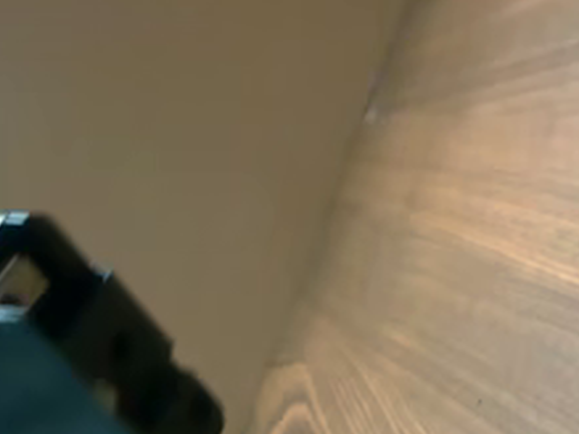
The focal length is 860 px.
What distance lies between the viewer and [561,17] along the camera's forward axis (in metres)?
0.595

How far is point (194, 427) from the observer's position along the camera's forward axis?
0.191 metres

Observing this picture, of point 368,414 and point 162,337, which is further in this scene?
point 368,414

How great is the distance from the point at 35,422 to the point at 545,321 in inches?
15.31

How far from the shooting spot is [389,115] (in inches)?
35.37

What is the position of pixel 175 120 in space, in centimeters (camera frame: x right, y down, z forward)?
(-12.9, -10.7, 96.4)

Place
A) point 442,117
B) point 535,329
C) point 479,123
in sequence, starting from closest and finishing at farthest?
1. point 535,329
2. point 479,123
3. point 442,117

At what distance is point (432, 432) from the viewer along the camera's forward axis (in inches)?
21.85

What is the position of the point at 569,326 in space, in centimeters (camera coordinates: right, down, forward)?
(14.4, 5.7, 45.2)

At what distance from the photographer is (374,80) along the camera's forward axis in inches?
38.50

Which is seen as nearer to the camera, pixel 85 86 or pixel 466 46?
pixel 466 46

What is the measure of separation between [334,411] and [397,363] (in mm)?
121

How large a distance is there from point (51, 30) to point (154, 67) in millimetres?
120

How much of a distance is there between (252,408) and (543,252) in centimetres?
58.5

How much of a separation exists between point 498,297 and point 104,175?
1.812 feet

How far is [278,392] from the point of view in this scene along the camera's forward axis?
93.2 centimetres

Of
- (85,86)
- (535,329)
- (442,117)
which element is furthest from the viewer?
(85,86)

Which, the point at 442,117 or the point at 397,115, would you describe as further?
the point at 397,115

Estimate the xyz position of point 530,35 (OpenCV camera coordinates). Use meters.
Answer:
(0.170, -0.128, 0.631)

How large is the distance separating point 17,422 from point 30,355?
1.2cm

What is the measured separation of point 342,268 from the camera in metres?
0.876

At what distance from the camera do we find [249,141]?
0.974 meters

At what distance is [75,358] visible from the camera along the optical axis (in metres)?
0.179
